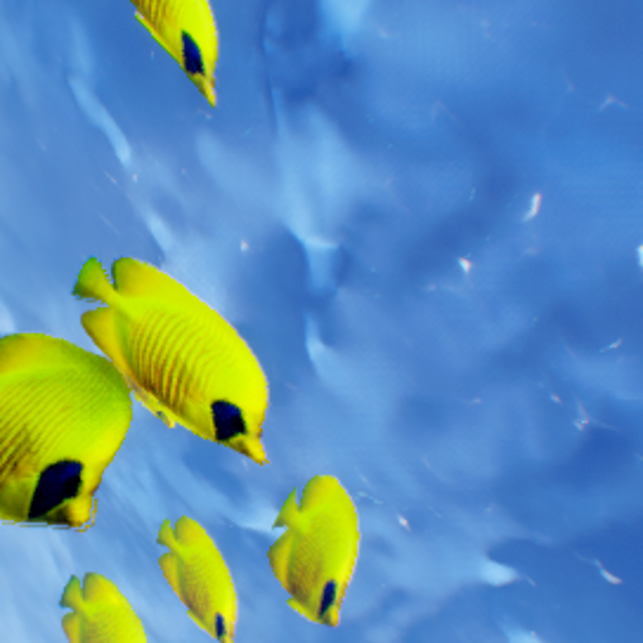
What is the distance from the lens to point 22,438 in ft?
5.23

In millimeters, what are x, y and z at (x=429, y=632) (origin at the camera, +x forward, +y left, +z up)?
(12071, -1666, -4982)

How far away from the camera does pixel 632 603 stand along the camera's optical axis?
993 cm

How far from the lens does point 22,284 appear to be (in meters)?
15.2

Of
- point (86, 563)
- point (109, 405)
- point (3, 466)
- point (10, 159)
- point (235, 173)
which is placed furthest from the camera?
point (86, 563)

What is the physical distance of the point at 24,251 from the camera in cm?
1470

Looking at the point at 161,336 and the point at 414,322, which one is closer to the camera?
the point at 161,336

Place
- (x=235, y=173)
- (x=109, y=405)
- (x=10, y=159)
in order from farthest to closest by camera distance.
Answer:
(x=10, y=159)
(x=235, y=173)
(x=109, y=405)

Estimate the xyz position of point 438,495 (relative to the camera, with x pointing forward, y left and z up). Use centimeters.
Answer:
(1101, -156, -250)

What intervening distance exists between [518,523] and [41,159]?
386 inches

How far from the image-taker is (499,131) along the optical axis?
29.2 feet

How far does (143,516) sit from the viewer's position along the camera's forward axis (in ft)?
51.9

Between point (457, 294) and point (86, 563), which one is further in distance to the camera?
point (86, 563)

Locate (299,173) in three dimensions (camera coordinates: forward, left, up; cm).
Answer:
(1044, 40, 184)

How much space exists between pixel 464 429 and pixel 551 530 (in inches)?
65.4

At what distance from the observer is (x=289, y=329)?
37.7ft

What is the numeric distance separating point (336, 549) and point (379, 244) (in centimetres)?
736

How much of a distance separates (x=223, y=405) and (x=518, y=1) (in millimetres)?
7596

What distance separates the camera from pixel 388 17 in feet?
29.9

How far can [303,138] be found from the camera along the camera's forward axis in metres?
10.2

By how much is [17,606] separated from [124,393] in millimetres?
24742

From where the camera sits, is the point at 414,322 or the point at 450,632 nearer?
the point at 414,322

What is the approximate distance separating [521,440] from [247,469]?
197 inches
